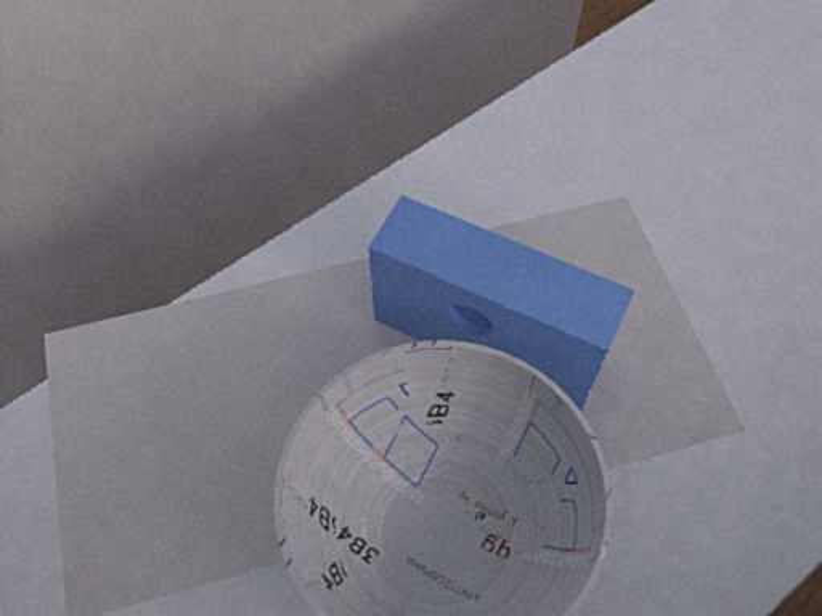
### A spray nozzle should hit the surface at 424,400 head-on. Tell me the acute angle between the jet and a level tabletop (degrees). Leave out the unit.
31

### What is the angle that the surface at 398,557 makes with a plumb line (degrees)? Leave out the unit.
89

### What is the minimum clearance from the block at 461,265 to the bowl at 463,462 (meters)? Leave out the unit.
0.03

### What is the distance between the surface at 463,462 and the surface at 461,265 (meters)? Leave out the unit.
0.16

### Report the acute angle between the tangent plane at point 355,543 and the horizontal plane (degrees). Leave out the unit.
44

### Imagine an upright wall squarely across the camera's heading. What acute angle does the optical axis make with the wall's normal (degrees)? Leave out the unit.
60

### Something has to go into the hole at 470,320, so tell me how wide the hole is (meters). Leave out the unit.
0.04

